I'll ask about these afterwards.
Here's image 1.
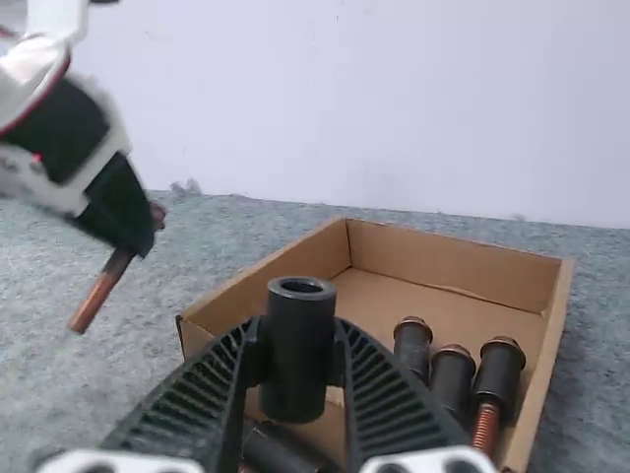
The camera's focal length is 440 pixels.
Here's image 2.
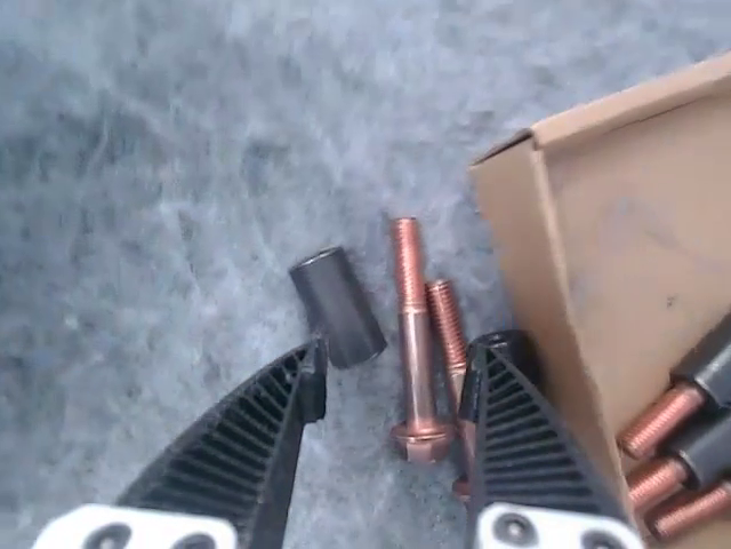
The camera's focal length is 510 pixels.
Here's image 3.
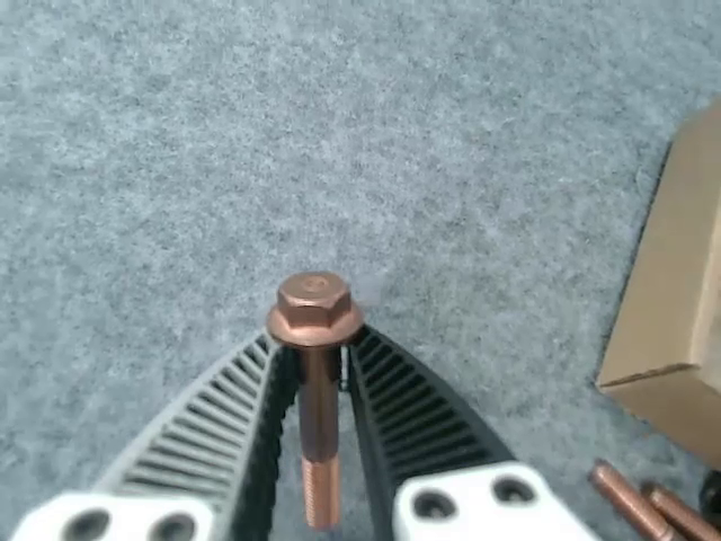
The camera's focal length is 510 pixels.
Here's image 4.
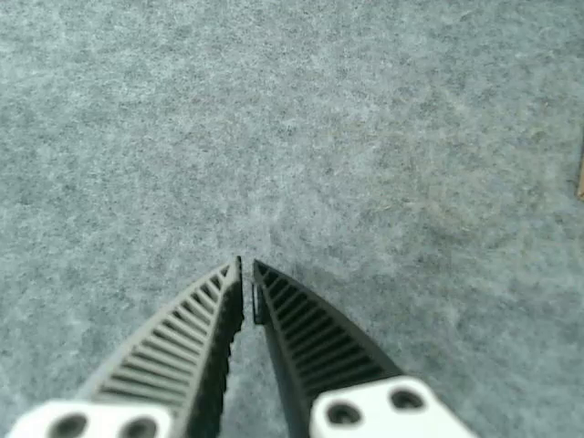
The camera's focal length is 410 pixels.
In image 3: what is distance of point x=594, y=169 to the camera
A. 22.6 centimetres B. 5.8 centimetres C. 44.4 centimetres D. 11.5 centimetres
A.
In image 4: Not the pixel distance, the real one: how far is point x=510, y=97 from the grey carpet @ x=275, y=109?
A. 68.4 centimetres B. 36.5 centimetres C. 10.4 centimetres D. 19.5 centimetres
C.
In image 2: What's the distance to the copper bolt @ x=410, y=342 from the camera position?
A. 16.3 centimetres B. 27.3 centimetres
A.
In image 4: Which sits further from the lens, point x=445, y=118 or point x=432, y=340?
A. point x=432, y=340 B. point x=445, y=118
B.
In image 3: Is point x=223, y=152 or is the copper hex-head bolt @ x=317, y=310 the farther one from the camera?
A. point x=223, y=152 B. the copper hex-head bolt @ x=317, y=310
A.
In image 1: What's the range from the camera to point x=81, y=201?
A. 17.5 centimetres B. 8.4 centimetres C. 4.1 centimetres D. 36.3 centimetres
A.
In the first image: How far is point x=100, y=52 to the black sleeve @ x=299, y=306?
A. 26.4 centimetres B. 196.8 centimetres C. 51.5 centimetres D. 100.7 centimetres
C.
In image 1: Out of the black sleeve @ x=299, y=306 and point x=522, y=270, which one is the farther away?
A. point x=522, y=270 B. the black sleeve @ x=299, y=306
A.
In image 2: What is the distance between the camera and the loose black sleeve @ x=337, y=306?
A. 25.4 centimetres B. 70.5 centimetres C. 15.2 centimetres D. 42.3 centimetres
C.
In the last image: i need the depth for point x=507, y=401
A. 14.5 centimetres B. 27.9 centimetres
A.
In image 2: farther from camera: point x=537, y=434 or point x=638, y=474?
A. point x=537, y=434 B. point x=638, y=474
B.
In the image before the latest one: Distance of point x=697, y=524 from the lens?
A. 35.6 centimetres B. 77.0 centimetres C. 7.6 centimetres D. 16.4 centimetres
D.
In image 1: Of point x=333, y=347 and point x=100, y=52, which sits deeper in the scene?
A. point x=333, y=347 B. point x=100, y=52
B.
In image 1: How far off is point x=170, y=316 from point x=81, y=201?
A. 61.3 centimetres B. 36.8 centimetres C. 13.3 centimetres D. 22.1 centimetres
C.
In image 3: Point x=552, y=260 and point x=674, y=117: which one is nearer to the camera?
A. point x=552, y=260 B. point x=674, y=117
A.
